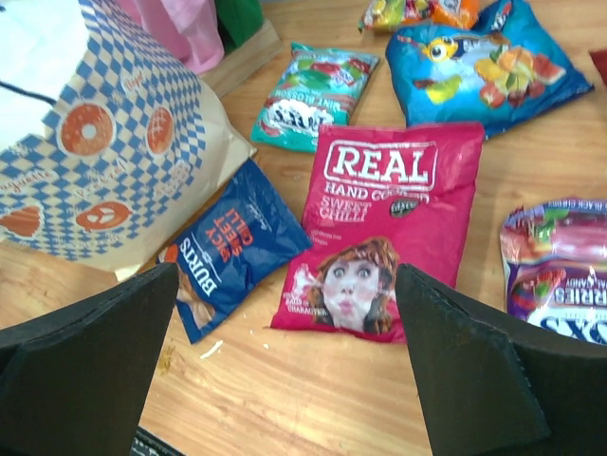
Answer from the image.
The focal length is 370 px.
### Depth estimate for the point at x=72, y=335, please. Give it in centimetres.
8.2 centimetres

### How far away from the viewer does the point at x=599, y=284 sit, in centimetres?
29.4 centimetres

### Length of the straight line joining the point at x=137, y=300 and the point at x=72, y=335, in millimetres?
33 millimetres

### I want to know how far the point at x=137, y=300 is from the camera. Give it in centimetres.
11.4 centimetres

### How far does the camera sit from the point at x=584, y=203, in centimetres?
32.4 centimetres

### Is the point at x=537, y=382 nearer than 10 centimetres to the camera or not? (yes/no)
Yes

